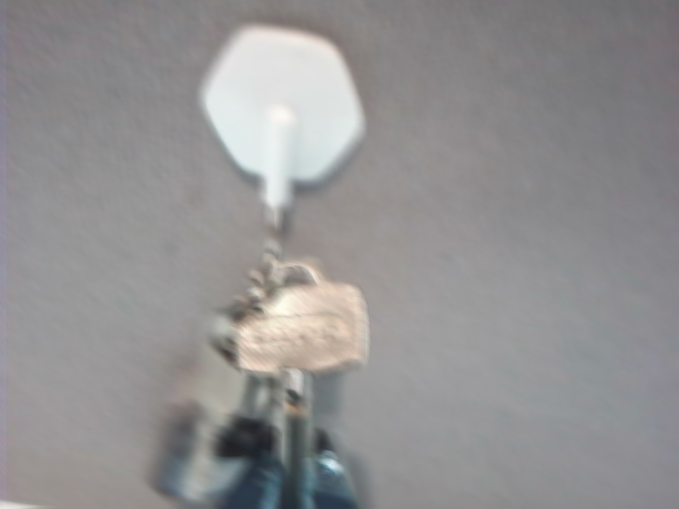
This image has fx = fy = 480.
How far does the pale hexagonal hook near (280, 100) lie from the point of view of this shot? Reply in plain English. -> From where the picture was taken, the pale hexagonal hook near (280, 100) is about 9.8 cm away.
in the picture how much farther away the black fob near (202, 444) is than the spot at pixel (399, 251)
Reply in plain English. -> Seen from the camera, the black fob near (202, 444) lies further off than the spot at pixel (399, 251) by about 4.6 cm.
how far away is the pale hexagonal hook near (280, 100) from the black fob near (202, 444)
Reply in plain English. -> The distance of the black fob near (202, 444) from the pale hexagonal hook near (280, 100) is about 12.8 cm.
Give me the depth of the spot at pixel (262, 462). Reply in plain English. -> The depth at the spot at pixel (262, 462) is 8.4 cm.
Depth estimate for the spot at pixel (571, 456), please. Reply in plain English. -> Measured from the camera, the spot at pixel (571, 456) is 17.9 cm away.
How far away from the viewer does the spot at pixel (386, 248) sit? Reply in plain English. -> The spot at pixel (386, 248) is at a depth of 12.5 cm.
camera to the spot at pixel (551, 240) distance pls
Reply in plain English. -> In camera coordinates, the spot at pixel (551, 240) has a depth of 12.1 cm.
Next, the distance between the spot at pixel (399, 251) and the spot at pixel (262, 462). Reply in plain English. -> Going straight from the spot at pixel (399, 251) to the spot at pixel (262, 462) covers 6.2 cm.
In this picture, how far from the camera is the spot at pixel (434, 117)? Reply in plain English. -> The z-distance from the camera to the spot at pixel (434, 117) is 10.2 cm.
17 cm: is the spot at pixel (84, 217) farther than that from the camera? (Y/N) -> N.
